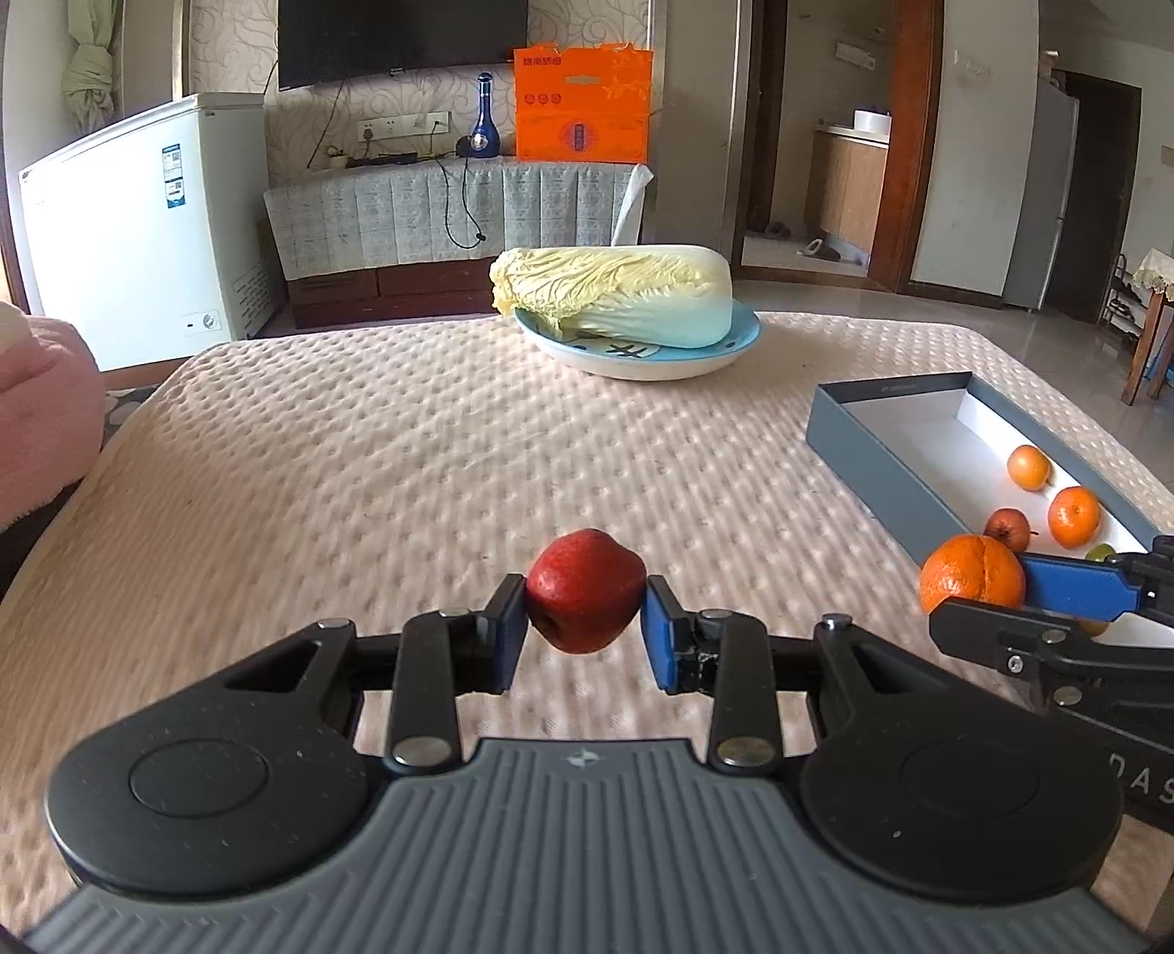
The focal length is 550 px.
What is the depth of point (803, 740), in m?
0.171
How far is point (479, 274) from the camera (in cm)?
164.7
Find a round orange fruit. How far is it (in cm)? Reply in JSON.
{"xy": [972, 568], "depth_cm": 14.2}
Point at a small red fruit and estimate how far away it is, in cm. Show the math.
Location: (585, 584)
Endpoints: (548, 640), (616, 543)
Apparent span = sqrt((616 - 548)**2 + (640 - 543)**2) = 118 px
Physical span ~ 3.2 cm
Distance from the camera = focal length * physical span / apparent span = 550 * 3.2 / 118 = 14.9 cm
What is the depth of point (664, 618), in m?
0.115
